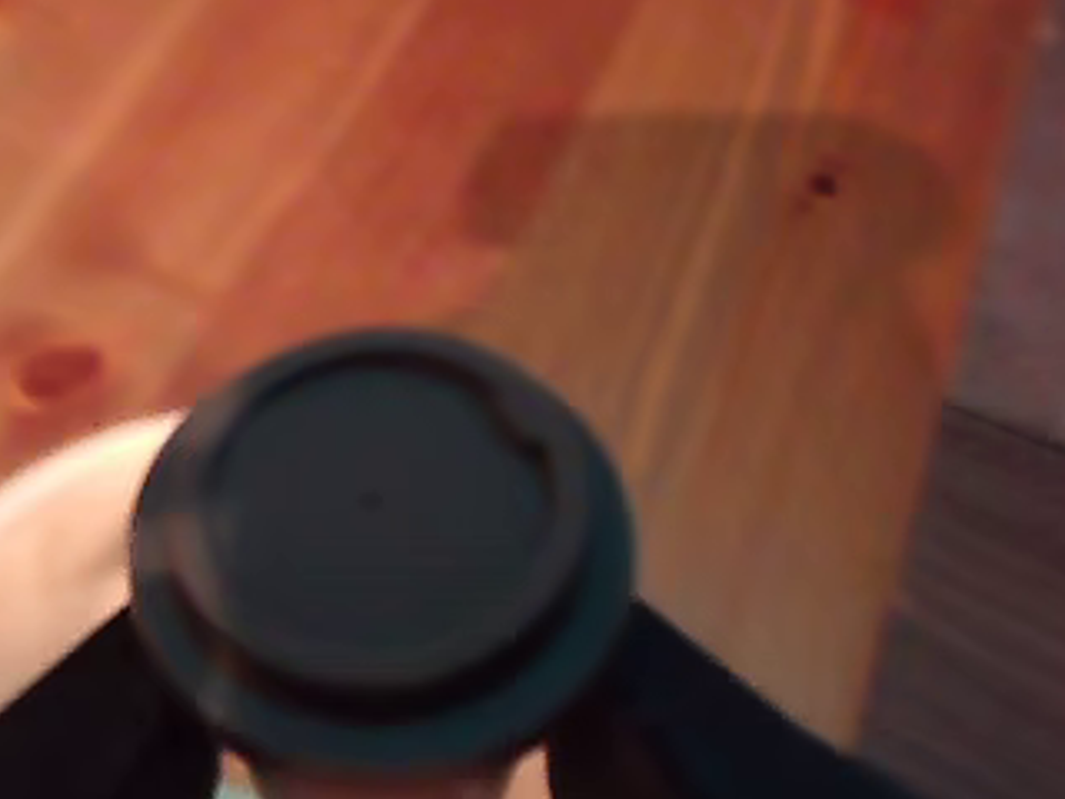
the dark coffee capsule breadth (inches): 1.3
